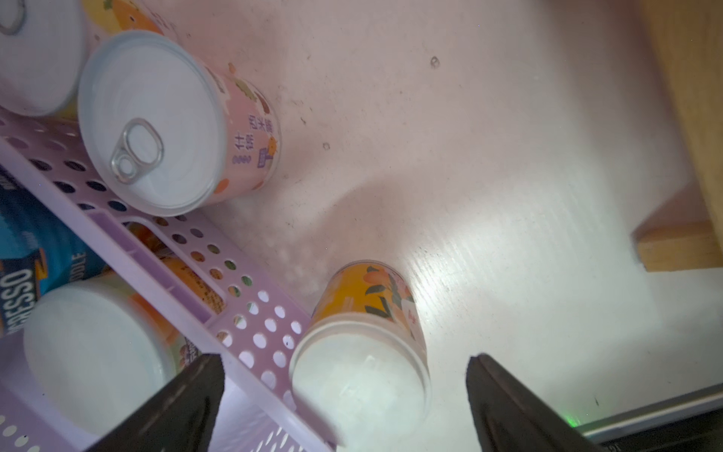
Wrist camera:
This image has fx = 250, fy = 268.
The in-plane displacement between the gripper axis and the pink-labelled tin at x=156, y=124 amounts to 4 inches to the left and 3 inches up.
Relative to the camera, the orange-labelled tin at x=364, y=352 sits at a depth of 4 inches.
